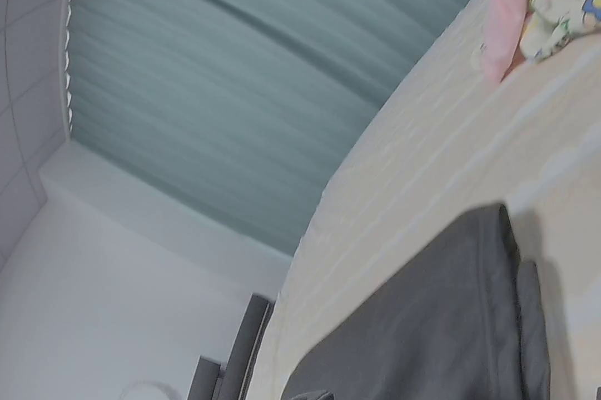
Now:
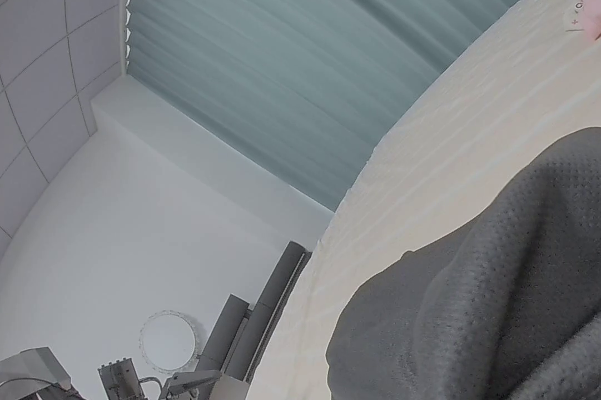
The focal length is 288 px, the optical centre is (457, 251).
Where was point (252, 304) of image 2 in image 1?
[223, 364]
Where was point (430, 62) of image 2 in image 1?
[367, 100]
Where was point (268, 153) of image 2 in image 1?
[219, 207]
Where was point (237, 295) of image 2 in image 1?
[207, 357]
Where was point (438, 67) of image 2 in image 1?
[374, 105]
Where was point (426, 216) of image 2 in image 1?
[363, 277]
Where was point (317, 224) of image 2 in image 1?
[277, 273]
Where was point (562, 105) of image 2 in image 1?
[469, 161]
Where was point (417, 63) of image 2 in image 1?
[355, 102]
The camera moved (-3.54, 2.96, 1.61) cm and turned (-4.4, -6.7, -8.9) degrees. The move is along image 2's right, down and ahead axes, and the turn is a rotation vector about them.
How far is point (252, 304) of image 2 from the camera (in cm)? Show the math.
Match in image 1: (223, 364)
Lens distortion: too large to triangulate
Depth by eye ≈ 197.2 cm
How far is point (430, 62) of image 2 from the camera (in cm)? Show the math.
Match in image 1: (367, 100)
Lens distortion: too large to triangulate
Depth by eye ≈ 139.5 cm
